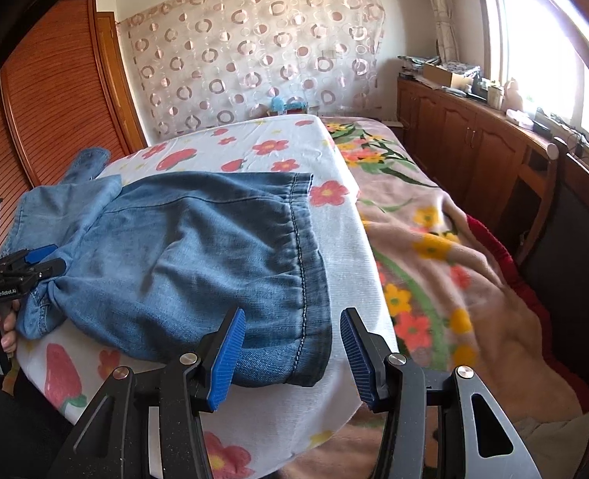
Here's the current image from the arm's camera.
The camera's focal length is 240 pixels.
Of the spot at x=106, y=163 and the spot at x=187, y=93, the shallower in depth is the spot at x=106, y=163.
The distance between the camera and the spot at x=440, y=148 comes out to 1.22 m.
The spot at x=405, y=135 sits 1.67 m from the camera.
